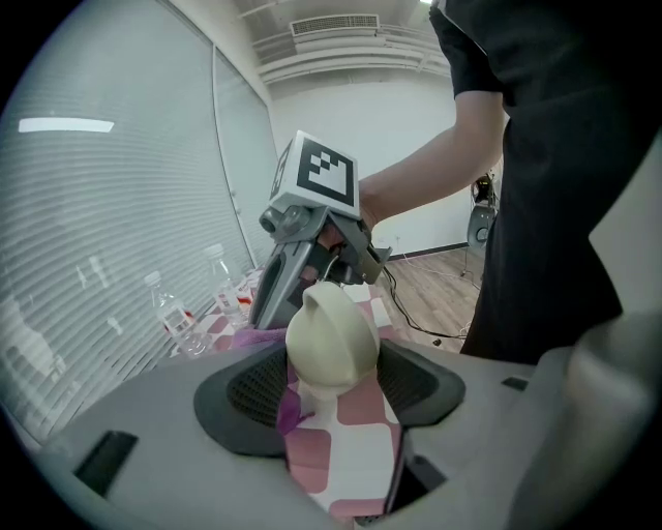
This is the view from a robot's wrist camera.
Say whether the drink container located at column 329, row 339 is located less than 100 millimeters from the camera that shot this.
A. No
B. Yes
B
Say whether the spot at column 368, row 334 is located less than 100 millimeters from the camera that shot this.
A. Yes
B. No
A
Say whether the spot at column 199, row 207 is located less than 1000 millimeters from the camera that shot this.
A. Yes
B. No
A
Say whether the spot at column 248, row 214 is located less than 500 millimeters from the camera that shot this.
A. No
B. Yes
A
